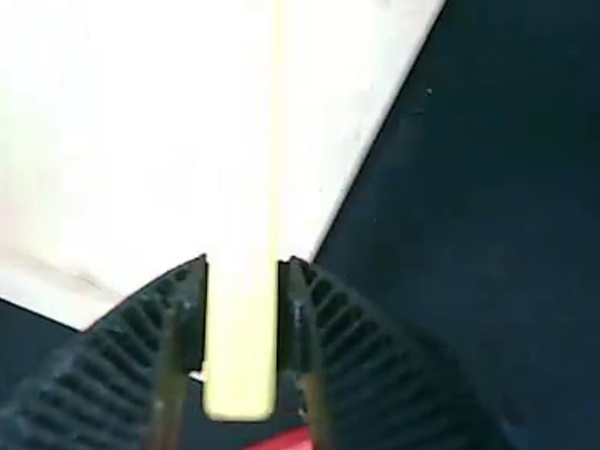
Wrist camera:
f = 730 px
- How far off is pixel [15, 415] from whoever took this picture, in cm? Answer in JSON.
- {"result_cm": 9.3}
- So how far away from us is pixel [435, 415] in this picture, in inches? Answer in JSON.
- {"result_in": 3.7}
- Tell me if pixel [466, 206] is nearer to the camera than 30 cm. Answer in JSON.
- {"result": true}
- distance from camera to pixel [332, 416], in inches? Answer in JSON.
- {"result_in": 3.8}
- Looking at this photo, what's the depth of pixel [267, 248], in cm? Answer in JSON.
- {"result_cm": 12.3}
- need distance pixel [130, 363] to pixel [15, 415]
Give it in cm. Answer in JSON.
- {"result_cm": 1.6}
